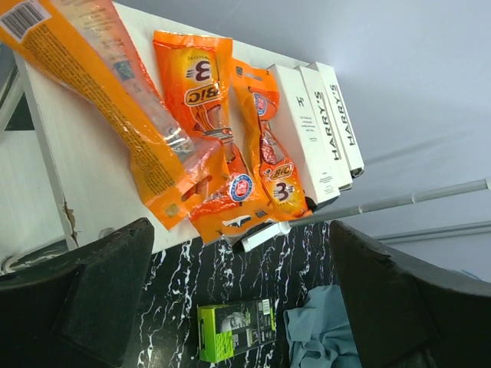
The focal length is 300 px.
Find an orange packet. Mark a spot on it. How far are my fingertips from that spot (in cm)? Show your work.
Where the fingertips would meet: at (242, 225), depth ≈ 14.9 cm
Orange packet: at (255, 86), depth ≈ 30.9 cm
Ahead = object depth − fingertip depth = 30.9 − 14.9 = 16.0 cm
Right of the fingertips ≈ 1.1 cm
Down from the fingertips ≈ -12.3 cm
Distance = √(ahead² + right² + down²) = √(16.0² + 1.1² + (-12.3)²) = 20.2 cm
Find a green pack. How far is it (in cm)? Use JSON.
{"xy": [234, 329], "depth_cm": 61.4}
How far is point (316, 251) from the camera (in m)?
1.015
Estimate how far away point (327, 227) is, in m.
1.111
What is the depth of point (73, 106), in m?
0.191
